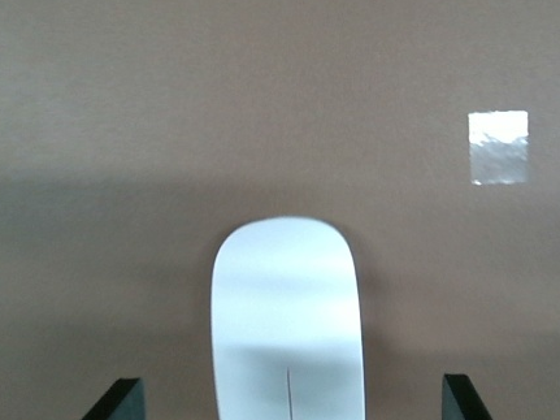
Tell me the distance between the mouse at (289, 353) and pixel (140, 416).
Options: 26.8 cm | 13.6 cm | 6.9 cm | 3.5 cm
6.9 cm
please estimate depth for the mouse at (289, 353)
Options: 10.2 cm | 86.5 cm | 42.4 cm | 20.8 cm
20.8 cm
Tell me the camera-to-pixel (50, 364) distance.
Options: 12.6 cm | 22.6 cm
22.6 cm
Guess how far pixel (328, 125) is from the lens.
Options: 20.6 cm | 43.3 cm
20.6 cm
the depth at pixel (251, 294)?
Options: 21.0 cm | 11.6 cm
21.0 cm
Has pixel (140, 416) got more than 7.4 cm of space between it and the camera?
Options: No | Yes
Yes
